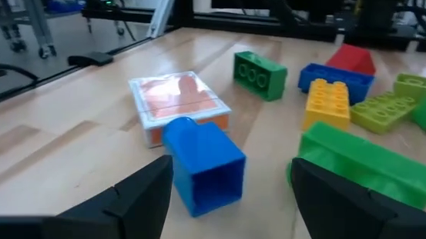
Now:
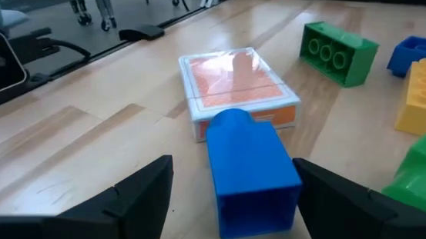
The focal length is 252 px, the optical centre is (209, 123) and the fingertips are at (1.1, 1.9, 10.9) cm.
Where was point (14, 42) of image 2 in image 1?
out of view
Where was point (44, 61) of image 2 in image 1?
out of view
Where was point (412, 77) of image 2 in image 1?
[310, 91]
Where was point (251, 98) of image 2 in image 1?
[193, 110]
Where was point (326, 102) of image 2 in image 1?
[253, 113]
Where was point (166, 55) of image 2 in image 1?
[115, 79]
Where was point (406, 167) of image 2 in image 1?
[301, 150]
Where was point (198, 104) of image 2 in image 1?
[148, 116]
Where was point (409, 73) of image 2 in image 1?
[309, 89]
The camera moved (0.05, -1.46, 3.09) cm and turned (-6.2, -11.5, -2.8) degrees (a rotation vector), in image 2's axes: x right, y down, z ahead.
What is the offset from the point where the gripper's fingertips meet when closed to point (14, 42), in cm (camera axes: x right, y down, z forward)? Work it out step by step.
Match in image 1: out of view, so can't triangulate
Depth by eye ~ 20.6 cm
Right of the camera ~ -16.1 cm
Down from the camera ~ -6.7 cm
From the fingertips = (right, down, depth) - fingertips = (-16.1, -6.7, 20.6) - (1.1, 1.9, 10.9) = (-17.2, -8.6, 9.7) cm
Would the fingertips close on that exact spot? no
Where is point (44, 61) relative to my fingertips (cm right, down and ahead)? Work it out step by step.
Match in image 1: out of view, so can't triangulate
Depth by eye ~ 23.4 cm
Right of the camera ~ -15.5 cm
Down from the camera ~ -5.9 cm
From the fingertips = (right, down, depth) - fingertips = (-15.5, -5.9, 23.4) - (1.1, 1.9, 10.9) = (-16.6, -7.8, 12.5) cm
Would the fingertips close on that exact spot? no
